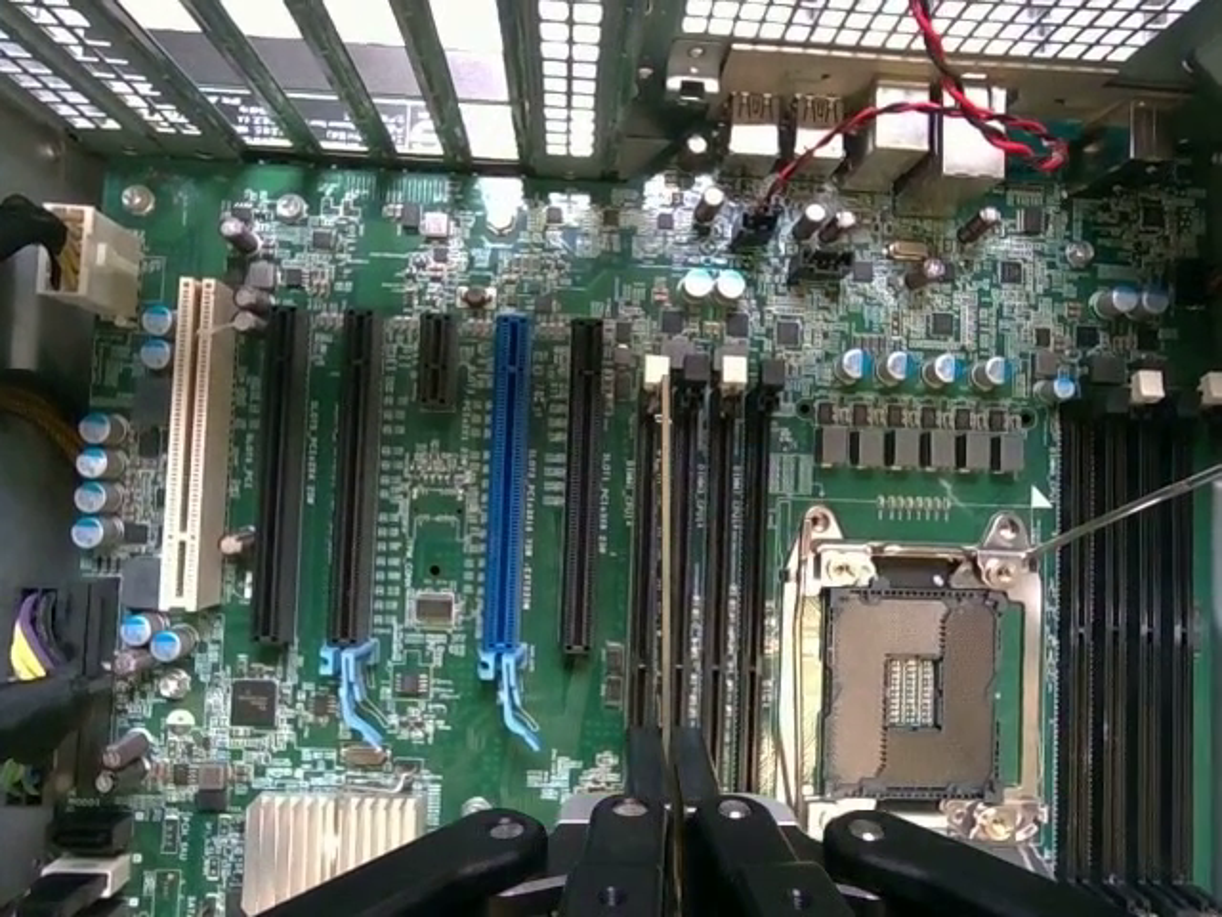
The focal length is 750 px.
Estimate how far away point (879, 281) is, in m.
0.220
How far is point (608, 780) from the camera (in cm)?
20.8
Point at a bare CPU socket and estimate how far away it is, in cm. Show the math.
Pixel: (913, 667)
Opposite edges: (909, 799), (915, 591)
Span in the image = sqrt((915 - 909)**2 + (799 - 591)**2) = 208 px
Actual span ~ 5.9 cm
Depth = focal length * actual span / span in the image = 750 * 5.9 / 208 = 21.3 cm
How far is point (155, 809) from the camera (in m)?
0.201
